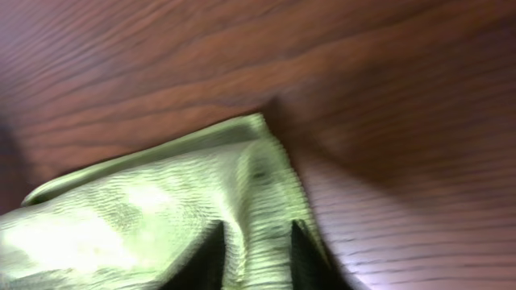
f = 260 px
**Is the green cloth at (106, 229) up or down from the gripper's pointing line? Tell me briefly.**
Move the gripper down.

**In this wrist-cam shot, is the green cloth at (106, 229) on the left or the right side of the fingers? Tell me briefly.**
Left, as far as I can tell.

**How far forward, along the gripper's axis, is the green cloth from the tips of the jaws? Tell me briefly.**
That'd be 55 mm.

